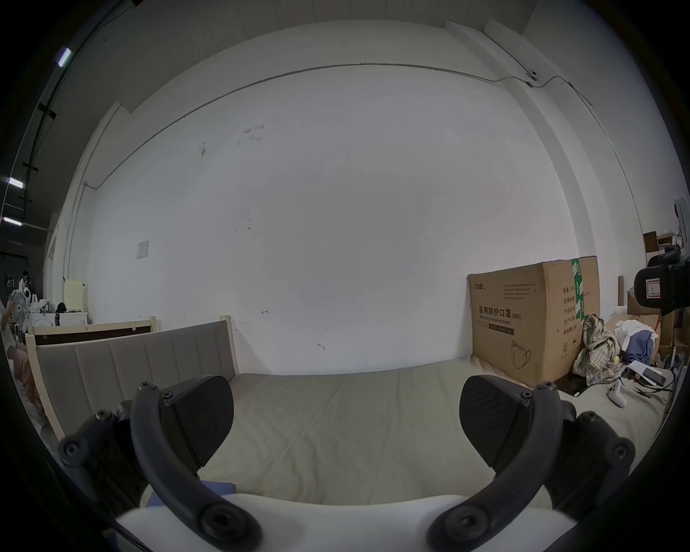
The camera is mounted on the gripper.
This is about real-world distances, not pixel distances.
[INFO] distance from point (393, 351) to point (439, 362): 29.1 cm
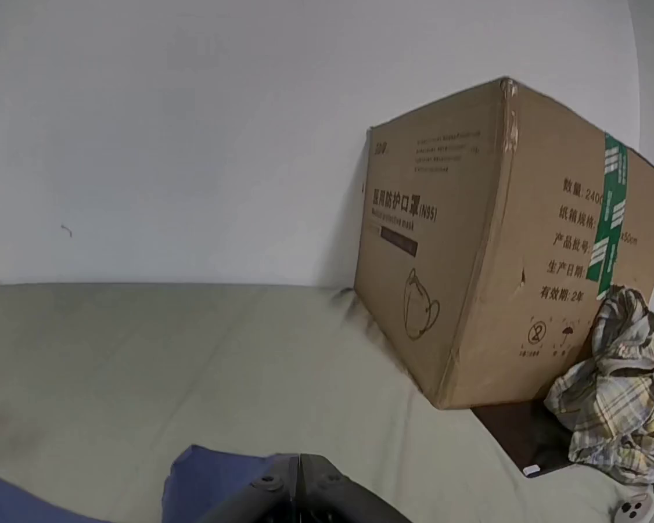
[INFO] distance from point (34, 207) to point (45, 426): 85.5 cm
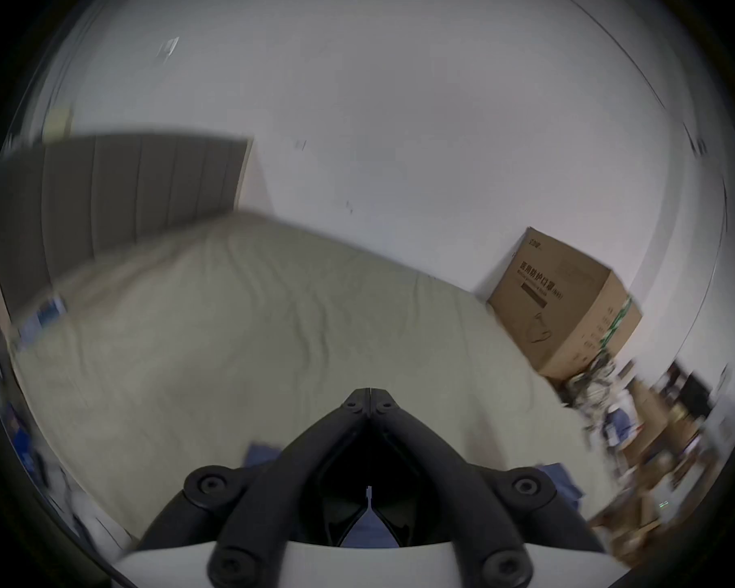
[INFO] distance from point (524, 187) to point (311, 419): 132.1 cm
